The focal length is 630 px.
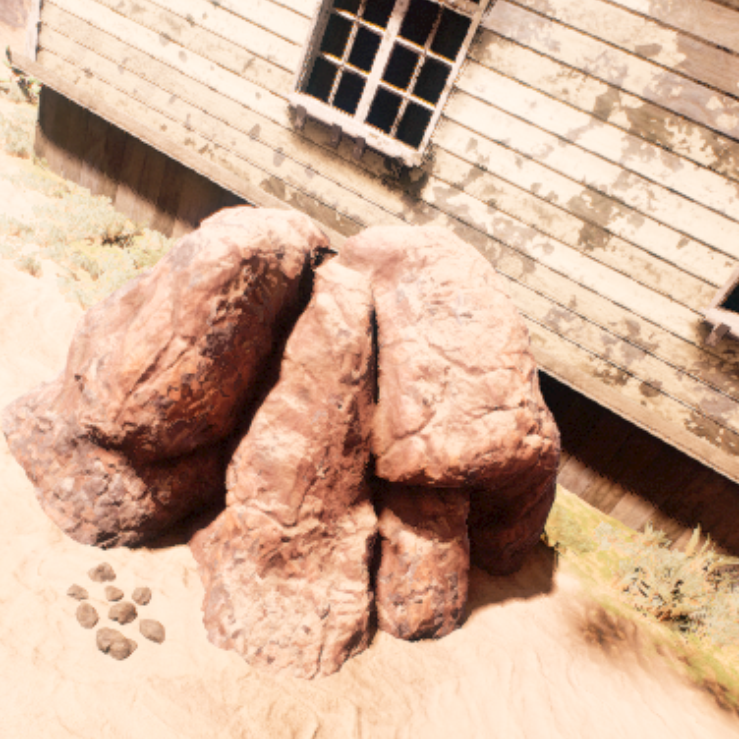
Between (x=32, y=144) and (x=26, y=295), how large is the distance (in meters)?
3.85

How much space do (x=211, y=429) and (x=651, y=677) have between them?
3262 mm

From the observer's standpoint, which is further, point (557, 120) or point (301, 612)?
point (557, 120)

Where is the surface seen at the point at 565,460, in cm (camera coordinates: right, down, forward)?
(179, 88, 587)

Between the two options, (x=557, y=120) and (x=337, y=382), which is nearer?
(x=337, y=382)

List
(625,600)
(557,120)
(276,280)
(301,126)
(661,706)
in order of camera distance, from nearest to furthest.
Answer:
(276,280), (661,706), (625,600), (557,120), (301,126)

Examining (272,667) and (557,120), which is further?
(557,120)

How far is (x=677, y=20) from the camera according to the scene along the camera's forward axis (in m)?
4.89

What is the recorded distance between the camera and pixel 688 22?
4.87 metres

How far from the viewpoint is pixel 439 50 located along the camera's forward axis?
5.73m

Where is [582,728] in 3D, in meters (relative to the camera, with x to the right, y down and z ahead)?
(1.19, 2.00, 3.29)

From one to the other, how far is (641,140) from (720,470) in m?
2.61

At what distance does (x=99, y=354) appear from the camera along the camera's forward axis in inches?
125

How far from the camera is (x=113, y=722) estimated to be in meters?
2.29

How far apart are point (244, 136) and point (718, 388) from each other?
4.80 metres

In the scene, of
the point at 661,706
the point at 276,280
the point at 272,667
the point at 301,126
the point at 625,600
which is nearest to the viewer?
the point at 272,667

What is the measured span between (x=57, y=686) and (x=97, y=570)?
0.65 meters

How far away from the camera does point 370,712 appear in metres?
2.85

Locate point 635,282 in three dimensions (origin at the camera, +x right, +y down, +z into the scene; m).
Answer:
(2.09, -0.64, 5.28)

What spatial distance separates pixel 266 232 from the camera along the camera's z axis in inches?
127

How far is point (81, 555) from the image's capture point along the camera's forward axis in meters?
2.97

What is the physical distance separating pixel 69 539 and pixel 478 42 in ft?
15.6

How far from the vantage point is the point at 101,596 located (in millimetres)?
2776
